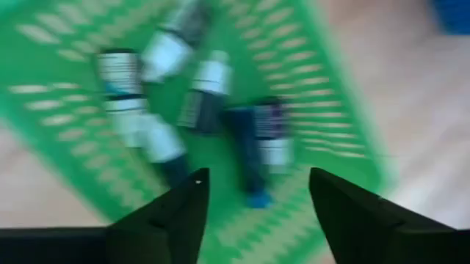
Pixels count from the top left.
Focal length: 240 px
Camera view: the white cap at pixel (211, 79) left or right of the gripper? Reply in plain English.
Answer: Looks like left.
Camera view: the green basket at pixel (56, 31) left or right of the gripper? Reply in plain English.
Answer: Looks like left.
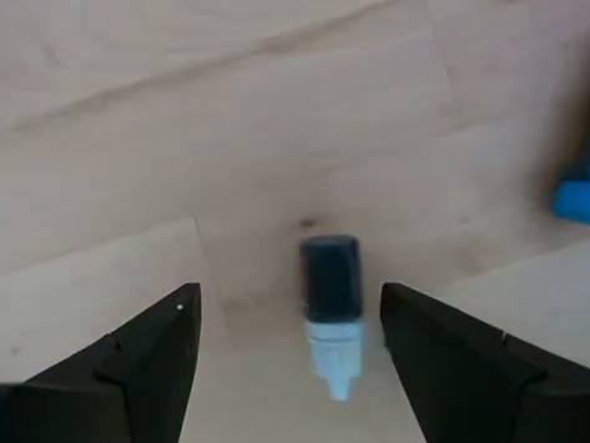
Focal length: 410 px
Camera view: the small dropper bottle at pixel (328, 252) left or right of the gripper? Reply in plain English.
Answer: Looks like right.
